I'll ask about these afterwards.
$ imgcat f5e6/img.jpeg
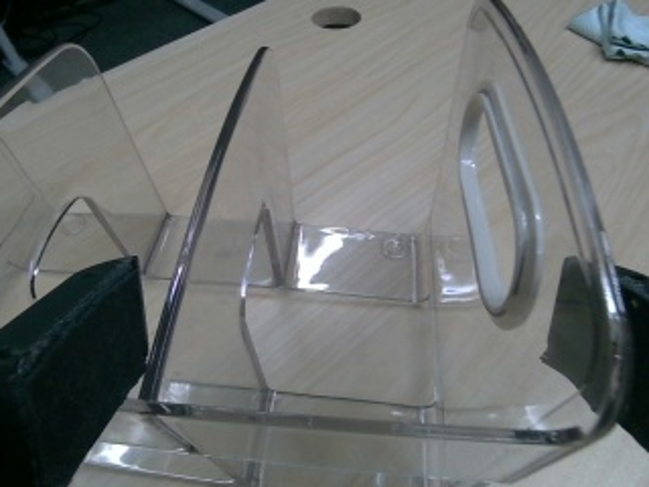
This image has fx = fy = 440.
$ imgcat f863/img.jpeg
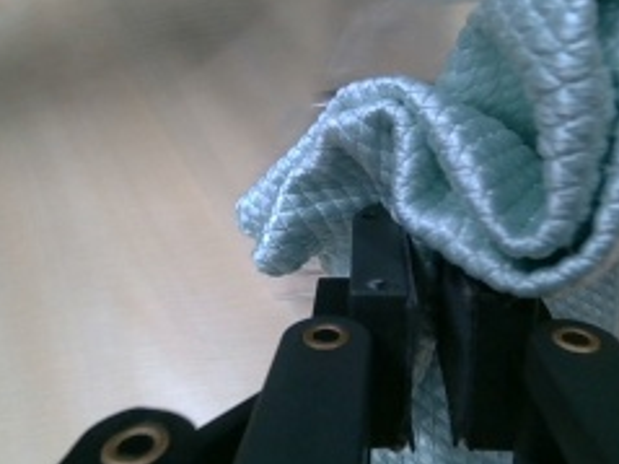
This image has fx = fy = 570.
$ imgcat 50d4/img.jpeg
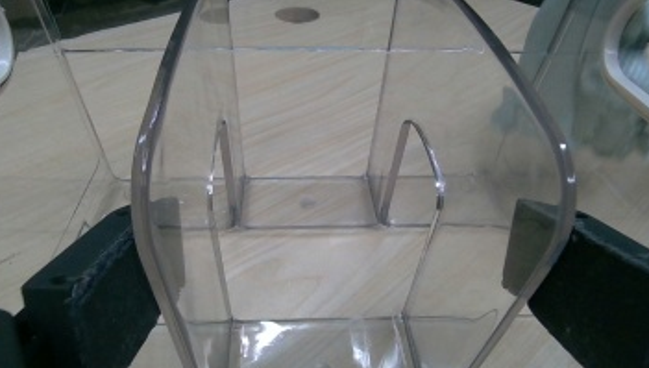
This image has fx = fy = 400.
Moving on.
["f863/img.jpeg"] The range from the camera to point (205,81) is 231mm.
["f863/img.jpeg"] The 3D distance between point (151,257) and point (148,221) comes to 16mm.
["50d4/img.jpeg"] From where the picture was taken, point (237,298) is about 191mm away.
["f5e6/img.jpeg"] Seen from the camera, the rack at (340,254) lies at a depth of 262mm.
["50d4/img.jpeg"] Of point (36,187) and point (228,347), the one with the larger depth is point (36,187).
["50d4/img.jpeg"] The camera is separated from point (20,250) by 205mm.
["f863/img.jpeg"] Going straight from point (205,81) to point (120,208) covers 65mm.
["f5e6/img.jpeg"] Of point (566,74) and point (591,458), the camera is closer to point (591,458).
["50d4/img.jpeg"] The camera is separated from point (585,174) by 270mm.
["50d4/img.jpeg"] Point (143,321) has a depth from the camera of 76mm.
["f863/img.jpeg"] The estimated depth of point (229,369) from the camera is 156mm.
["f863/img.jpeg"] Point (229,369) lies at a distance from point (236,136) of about 89mm.
